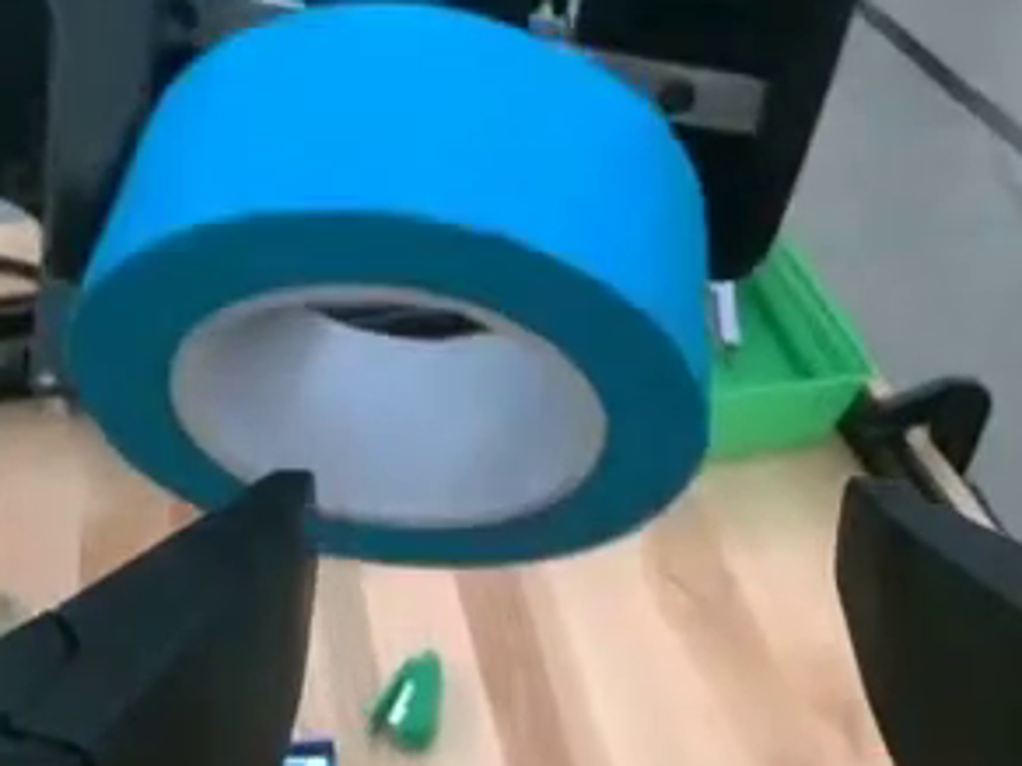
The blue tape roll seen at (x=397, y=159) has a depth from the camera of 8.7 centimeters.
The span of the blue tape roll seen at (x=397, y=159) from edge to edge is 5.3 centimeters.
